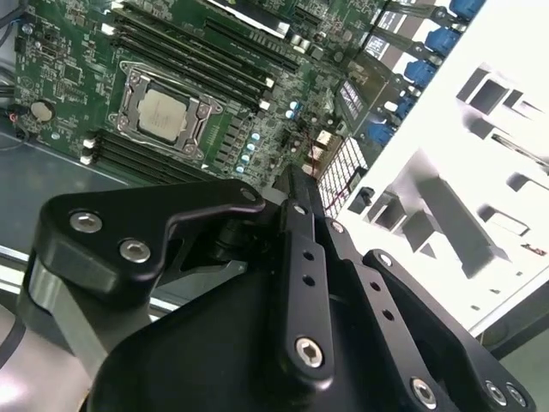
how about the spot at 286,69, is it farther than 15 inches from the camera
Return a boolean.

False

depth of the spot at 208,212

3.9 inches

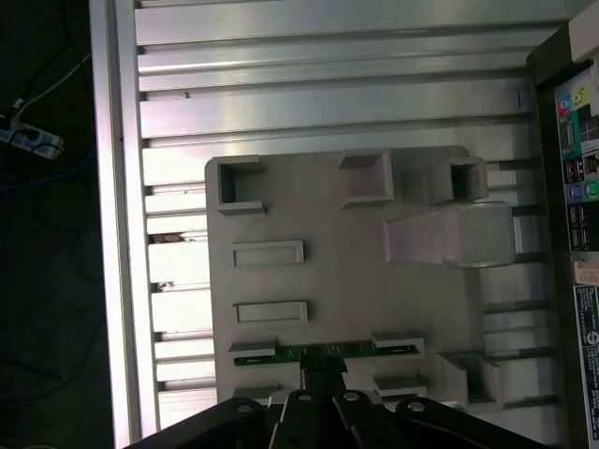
how about the spot at 427,369, is it farther than 6 inches from the camera
Return a boolean.

True

depth of the spot at 72,331

43.4 inches

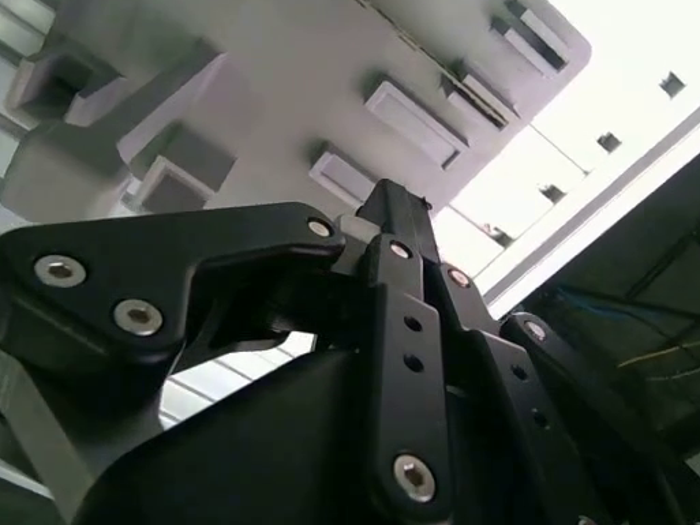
how about the spot at 27,100, is it farther than 5 inches from the camera
Return a boolean.

True

depth of the spot at 201,47

10.2 inches

